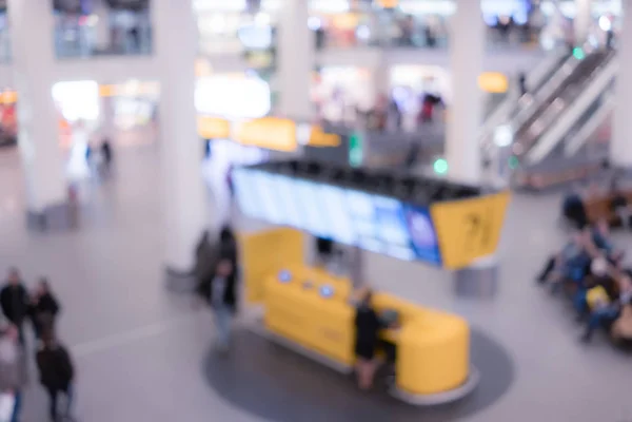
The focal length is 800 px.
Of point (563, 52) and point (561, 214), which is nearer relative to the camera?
point (561, 214)

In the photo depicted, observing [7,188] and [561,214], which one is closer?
[561,214]

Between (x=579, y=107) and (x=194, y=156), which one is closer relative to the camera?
(x=194, y=156)

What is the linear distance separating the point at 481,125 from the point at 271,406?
1900cm

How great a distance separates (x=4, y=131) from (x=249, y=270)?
22779 millimetres

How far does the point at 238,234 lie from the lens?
1206 centimetres

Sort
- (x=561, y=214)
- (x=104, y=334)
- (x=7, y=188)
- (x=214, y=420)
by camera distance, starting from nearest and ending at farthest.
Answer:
(x=214, y=420) → (x=104, y=334) → (x=561, y=214) → (x=7, y=188)

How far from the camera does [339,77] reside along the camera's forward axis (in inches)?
1425

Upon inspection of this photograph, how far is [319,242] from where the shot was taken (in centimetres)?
1464

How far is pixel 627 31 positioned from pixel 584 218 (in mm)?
5962

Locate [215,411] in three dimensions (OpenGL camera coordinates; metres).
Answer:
(-1.13, -2.26, -9.02)

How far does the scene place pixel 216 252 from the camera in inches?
444

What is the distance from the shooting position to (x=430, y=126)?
27.2 m

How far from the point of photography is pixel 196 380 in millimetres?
9852

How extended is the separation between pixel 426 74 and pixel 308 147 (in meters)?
16.8

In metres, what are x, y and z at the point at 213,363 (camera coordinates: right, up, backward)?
(-1.32, -1.96, -10.34)

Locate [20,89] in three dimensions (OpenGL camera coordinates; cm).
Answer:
(-629, 259, -1708)

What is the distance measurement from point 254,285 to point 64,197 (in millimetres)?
7278

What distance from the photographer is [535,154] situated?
22453 millimetres

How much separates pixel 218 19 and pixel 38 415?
28613 millimetres

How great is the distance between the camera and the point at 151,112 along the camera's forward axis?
36219 mm

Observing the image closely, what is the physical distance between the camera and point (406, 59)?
94.3ft

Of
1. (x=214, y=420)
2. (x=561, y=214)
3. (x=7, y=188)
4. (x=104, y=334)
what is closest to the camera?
(x=214, y=420)
